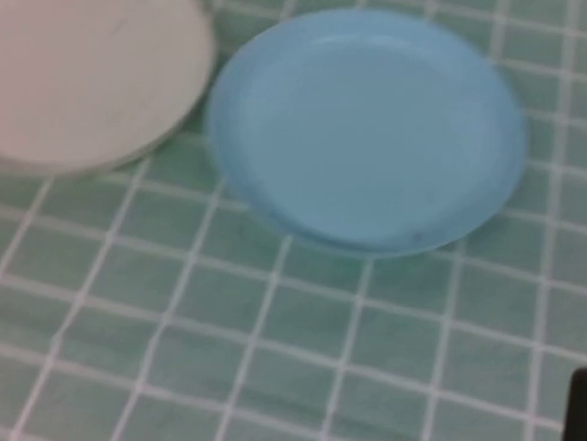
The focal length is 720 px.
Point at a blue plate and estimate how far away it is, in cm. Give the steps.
Position in the image: (367, 128)
Edge pixels: (212, 93), (523, 170)
Size in the image = sqrt((523 - 212)^2 + (170 - 93)^2) = 320 px
Physical size ≈ 19.9 cm
Depth = focal length * physical size / size in the image = 720 * 19.9 / 320 = 44.8 cm
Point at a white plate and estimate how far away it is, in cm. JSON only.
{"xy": [72, 54], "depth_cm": 46.9}
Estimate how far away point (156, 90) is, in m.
0.452
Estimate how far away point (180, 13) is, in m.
0.476
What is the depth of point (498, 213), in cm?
43.0
